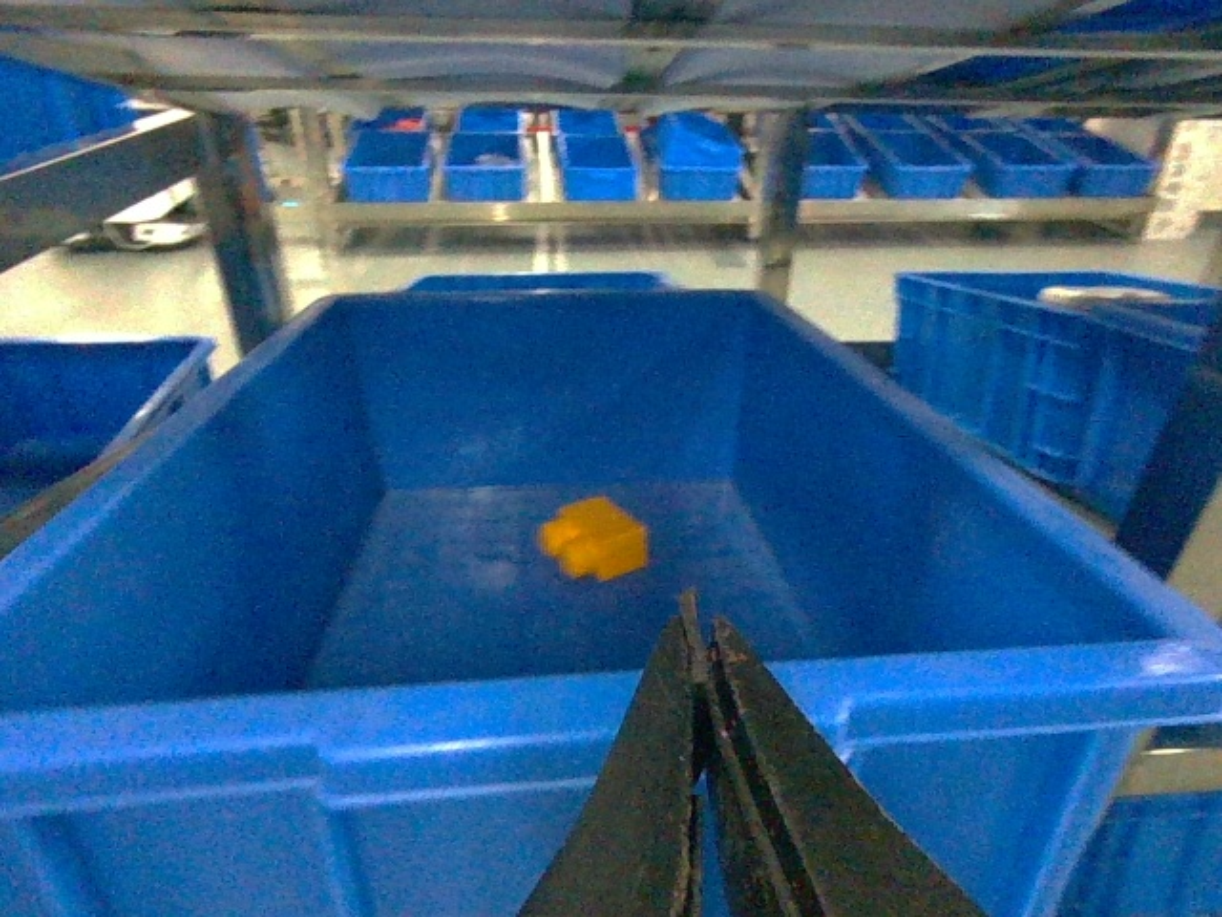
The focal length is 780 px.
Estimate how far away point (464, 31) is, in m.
0.446
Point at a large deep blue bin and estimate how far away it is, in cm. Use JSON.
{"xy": [337, 736], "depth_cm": 16.9}
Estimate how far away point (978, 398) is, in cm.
85.6
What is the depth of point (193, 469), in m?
0.334
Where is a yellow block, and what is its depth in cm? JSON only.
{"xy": [592, 535], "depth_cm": 55.3}
